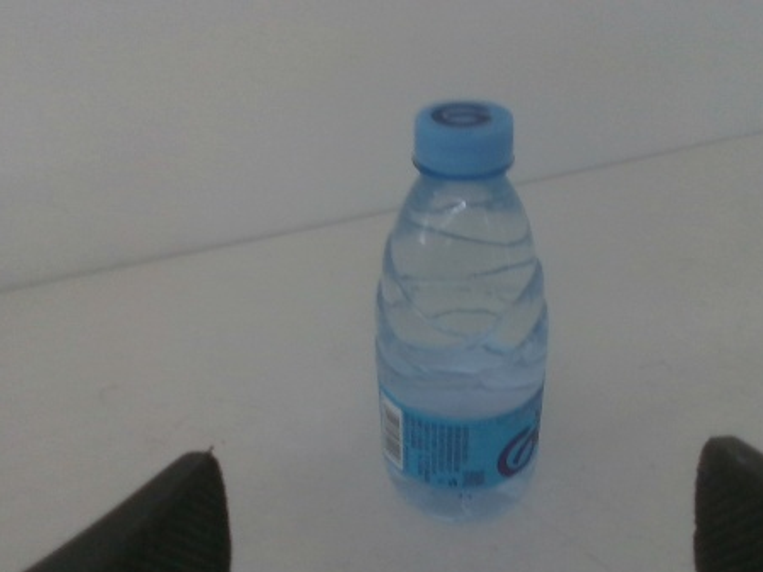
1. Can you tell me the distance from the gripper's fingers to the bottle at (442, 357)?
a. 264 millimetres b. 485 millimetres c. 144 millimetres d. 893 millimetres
c
